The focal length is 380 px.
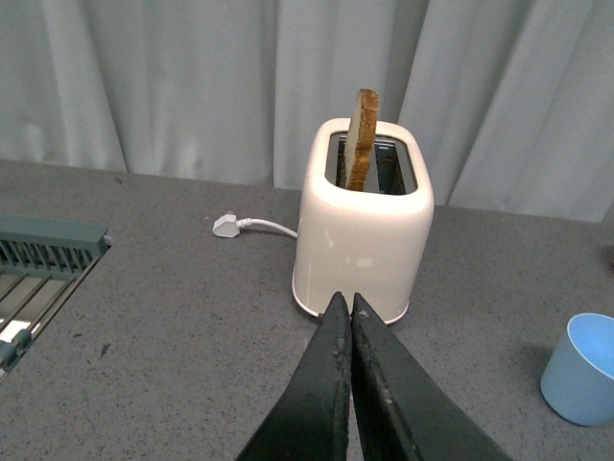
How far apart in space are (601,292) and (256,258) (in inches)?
18.34

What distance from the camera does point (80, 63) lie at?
22.79 inches

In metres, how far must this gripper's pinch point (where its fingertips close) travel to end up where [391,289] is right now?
0.30

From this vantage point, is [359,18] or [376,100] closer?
[376,100]

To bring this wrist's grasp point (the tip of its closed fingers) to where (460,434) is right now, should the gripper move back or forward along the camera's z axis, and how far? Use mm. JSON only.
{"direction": "back", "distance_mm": 44}

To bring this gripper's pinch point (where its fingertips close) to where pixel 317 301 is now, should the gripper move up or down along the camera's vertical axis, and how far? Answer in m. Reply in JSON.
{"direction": "down", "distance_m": 0.051}

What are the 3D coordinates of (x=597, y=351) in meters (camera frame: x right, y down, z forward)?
(0.281, 0.111, 0.367)

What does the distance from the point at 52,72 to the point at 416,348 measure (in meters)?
0.68

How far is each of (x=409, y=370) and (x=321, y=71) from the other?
555 millimetres

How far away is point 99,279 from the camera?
47.4 centimetres

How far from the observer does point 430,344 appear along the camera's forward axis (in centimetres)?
42.4

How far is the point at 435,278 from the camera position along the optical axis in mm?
513

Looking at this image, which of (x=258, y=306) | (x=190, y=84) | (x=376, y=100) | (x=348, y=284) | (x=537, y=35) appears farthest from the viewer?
(x=190, y=84)

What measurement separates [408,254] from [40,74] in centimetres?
64.9

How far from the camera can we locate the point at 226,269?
49.8 cm

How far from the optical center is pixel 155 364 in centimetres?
38.0

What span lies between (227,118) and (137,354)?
1.282 ft

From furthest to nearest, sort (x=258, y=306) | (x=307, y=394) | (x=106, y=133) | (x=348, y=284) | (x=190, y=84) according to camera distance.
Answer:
1. (x=106, y=133)
2. (x=190, y=84)
3. (x=258, y=306)
4. (x=348, y=284)
5. (x=307, y=394)

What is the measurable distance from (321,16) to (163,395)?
499 mm

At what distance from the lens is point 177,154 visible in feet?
2.22

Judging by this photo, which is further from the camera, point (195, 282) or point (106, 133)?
point (106, 133)

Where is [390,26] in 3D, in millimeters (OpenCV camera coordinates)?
(114, -283, 514)

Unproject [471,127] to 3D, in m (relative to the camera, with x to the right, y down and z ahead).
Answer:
(0.253, -0.167, 0.584)

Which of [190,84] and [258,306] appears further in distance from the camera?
[190,84]

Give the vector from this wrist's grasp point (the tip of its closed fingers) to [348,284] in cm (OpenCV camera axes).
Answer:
(3.2, 3.0, 28.4)

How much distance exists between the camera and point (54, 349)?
0.39 metres

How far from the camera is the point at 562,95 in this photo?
54.1 centimetres
